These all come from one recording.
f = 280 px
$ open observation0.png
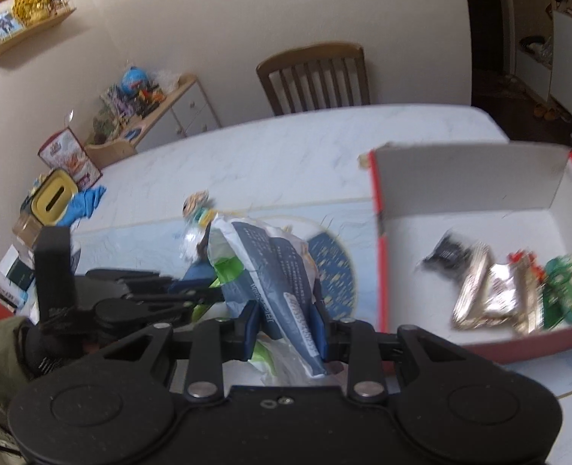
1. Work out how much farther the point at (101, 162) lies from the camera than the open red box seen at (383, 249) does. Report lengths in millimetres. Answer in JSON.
{"answer_mm": 634}
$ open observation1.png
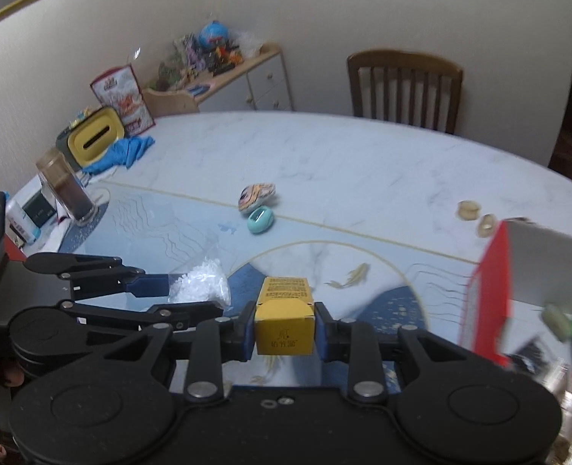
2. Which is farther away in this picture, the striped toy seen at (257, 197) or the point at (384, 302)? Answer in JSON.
{"answer": "striped toy seen at (257, 197)"}
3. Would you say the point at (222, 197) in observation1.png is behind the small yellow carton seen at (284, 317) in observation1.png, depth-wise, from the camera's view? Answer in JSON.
{"answer": true}
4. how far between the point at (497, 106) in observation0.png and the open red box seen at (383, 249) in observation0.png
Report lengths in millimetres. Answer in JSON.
{"answer_mm": 2473}
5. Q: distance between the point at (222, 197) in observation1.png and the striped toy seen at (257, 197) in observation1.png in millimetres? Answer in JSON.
{"answer_mm": 88}
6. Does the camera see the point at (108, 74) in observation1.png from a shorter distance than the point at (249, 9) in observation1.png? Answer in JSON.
{"answer": true}
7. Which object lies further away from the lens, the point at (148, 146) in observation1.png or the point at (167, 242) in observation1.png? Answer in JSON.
{"answer": "point at (148, 146) in observation1.png"}
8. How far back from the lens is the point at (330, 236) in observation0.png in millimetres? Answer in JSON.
{"answer_mm": 369}
